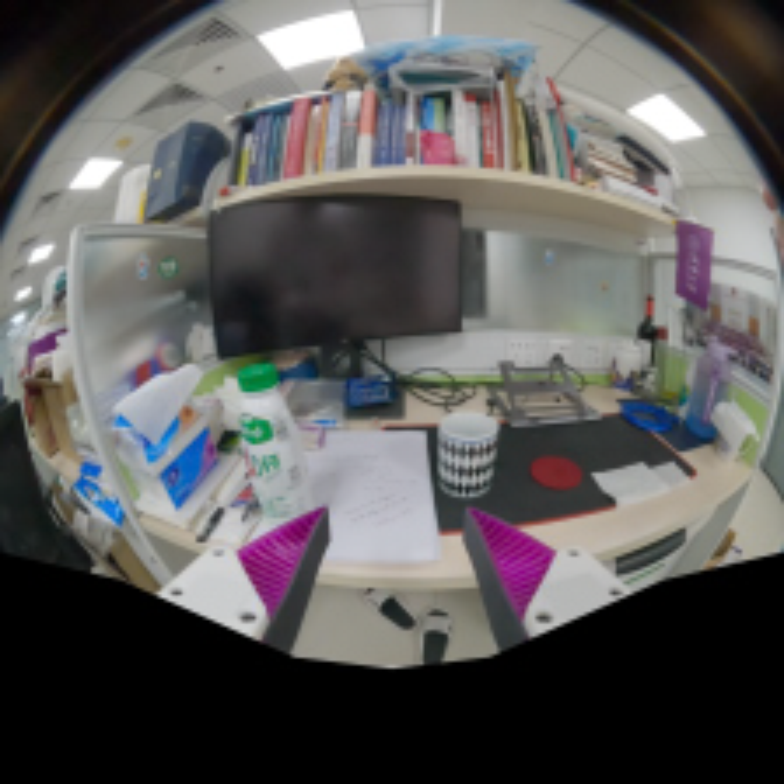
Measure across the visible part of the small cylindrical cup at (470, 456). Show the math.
Actual size ≈ 7.4 cm
Opposite edges: (439, 456), (495, 456)
Size in the image = 495 - 439 = 56 px
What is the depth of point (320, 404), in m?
0.61
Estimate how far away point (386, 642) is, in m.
0.78
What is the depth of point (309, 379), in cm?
72.8
